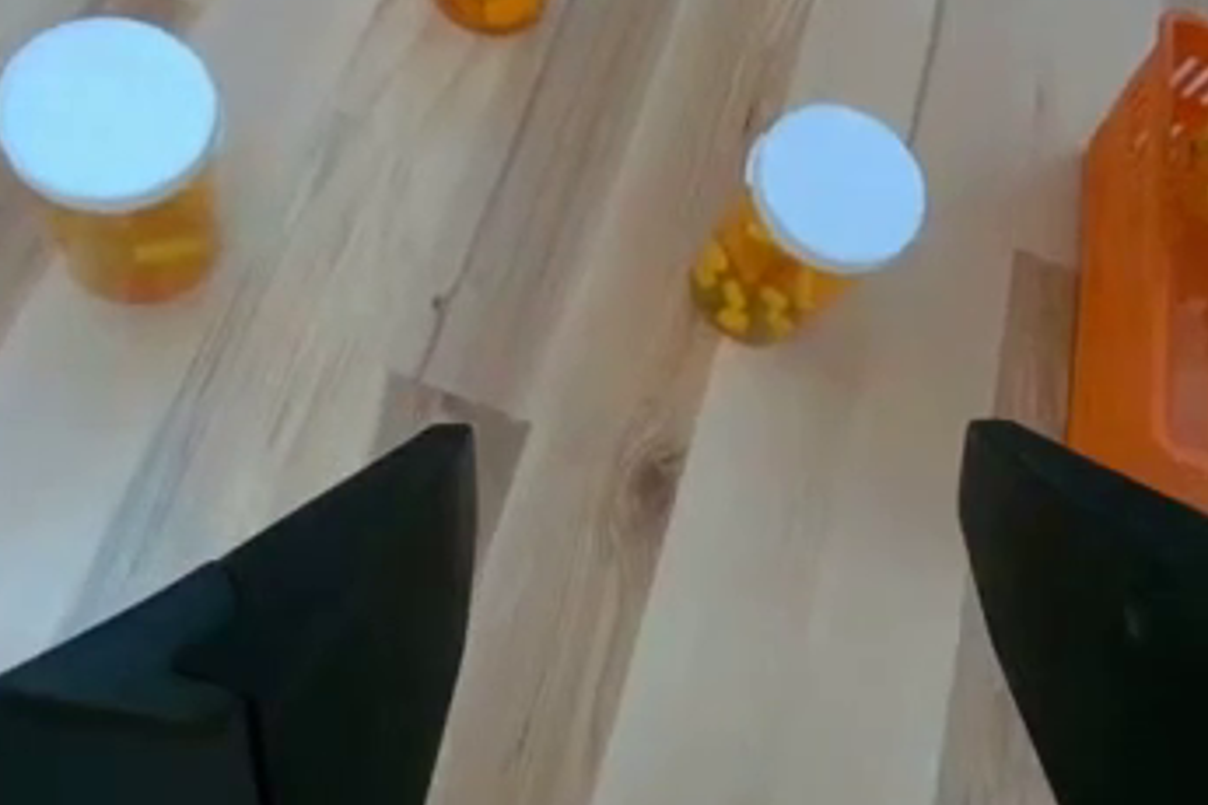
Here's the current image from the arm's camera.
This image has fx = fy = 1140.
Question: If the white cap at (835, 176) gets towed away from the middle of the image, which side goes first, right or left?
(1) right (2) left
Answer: (1) right

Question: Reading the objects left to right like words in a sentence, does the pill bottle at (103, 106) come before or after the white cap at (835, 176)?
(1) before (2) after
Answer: (1) before

